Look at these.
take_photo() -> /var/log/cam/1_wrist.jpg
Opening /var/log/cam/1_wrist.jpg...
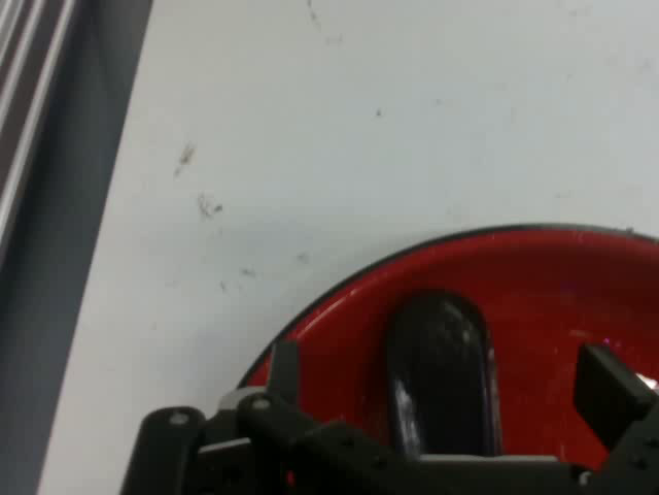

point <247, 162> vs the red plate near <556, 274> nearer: red plate near <556, 274>
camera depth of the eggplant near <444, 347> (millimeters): 214
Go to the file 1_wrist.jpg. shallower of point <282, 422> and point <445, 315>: point <282, 422>
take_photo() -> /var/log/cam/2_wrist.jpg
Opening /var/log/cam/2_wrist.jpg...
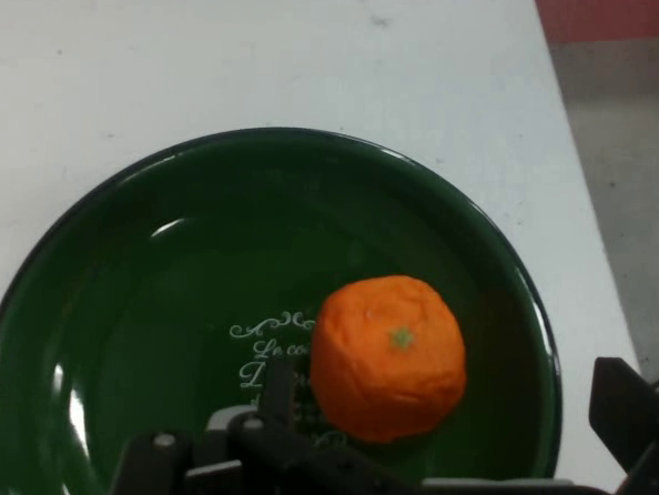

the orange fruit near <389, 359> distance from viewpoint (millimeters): 239
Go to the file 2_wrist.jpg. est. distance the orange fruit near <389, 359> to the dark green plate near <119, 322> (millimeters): 123
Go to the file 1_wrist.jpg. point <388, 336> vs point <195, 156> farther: point <195, 156>
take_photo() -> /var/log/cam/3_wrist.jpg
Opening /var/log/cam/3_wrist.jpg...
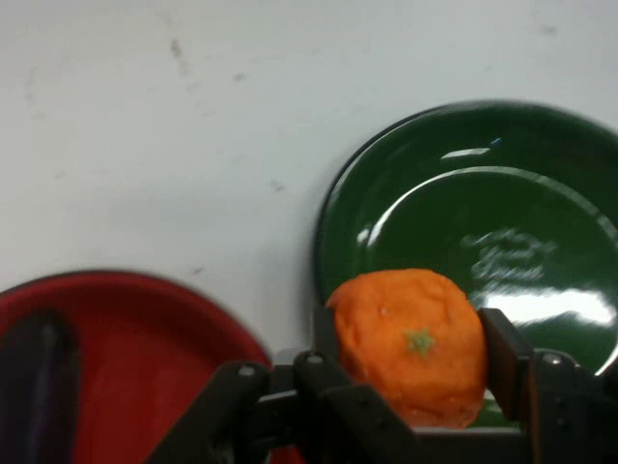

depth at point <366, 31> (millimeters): 453
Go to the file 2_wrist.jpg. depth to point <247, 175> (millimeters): 309
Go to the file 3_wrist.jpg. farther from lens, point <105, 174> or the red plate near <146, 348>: point <105, 174>
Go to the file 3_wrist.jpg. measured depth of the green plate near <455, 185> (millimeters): 380
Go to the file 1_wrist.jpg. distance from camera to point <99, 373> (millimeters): 287
